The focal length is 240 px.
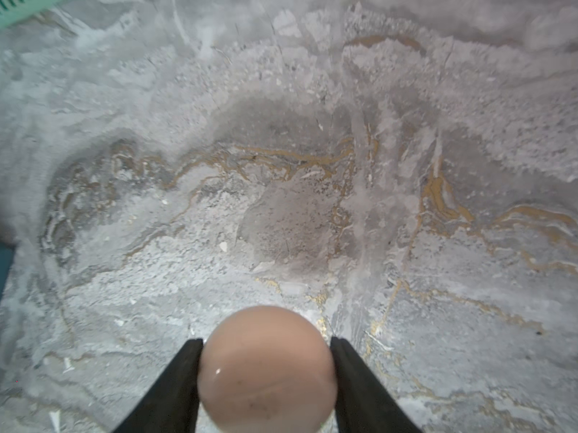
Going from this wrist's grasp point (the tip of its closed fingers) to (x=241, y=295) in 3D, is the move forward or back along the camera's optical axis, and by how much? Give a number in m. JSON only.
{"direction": "forward", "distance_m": 0.055}

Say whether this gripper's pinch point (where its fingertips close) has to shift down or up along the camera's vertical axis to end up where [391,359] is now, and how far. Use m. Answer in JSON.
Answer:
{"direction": "down", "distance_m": 0.027}

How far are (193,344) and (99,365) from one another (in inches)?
5.70

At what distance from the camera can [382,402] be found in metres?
0.065

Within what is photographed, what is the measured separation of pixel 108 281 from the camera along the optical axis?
0.159 meters

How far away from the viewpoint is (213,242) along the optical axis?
0.149 meters

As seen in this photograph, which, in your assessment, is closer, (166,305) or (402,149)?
(402,149)

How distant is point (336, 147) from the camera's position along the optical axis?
13.7cm

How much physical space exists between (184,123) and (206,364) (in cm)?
12.4

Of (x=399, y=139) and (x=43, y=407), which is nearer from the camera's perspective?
(x=399, y=139)

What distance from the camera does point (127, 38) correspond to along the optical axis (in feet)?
0.459

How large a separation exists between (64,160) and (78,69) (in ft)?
0.188

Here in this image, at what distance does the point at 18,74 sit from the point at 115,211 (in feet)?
0.368

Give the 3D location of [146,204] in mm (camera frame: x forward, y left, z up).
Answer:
(150, 93, 7)

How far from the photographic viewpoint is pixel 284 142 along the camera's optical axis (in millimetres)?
139

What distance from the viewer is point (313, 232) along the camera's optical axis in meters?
0.142

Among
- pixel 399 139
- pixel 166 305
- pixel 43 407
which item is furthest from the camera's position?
pixel 43 407

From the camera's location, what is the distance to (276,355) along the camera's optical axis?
0.074m

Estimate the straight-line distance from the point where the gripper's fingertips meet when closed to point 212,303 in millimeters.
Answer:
71

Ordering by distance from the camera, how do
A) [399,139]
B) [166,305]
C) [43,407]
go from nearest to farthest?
1. [399,139]
2. [166,305]
3. [43,407]

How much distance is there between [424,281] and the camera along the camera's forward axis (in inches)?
5.51

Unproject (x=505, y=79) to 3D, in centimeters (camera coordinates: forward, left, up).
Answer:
(12.7, -10.5, 6.2)

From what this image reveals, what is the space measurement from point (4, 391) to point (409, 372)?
1.013ft

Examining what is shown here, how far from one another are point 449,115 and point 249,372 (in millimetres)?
144

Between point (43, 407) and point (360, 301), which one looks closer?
point (360, 301)

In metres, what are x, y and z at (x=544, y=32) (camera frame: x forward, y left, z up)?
(0.124, -0.119, 0.081)

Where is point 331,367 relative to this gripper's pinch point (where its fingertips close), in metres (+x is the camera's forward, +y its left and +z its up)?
(-0.015, -0.021, 0.004)
